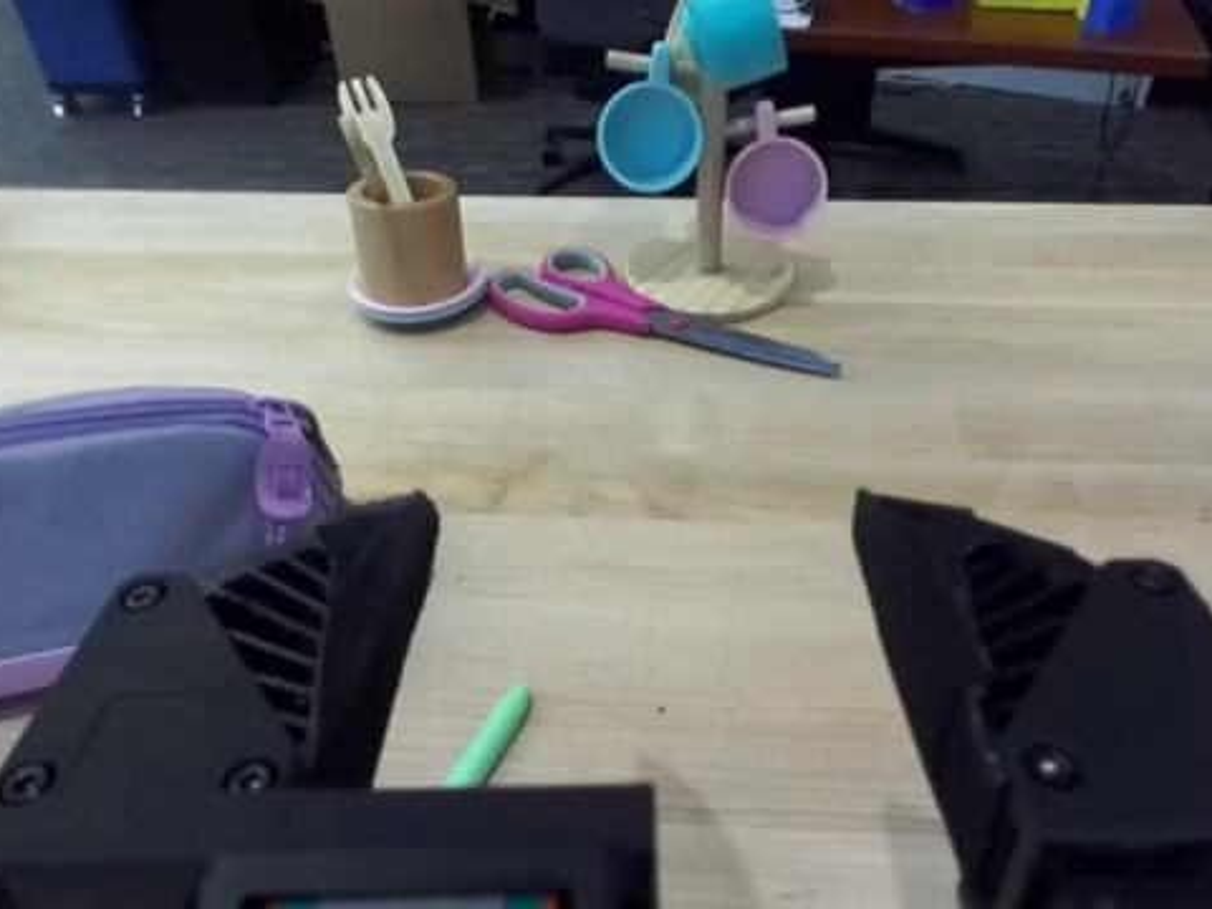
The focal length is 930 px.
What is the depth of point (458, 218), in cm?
50.0
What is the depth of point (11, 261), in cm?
58.2
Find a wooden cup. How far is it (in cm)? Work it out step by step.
Location: (407, 236)
Edge pixels: (357, 247), (459, 232)
Size in the image = sqrt((459 - 357)^2 + (247 - 232)^2) = 103 px
Physical size: about 5.5 cm
Depth = focal length * physical size / size in the image = 930 * 5.5 / 103 = 49.7 cm
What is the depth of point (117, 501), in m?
0.306
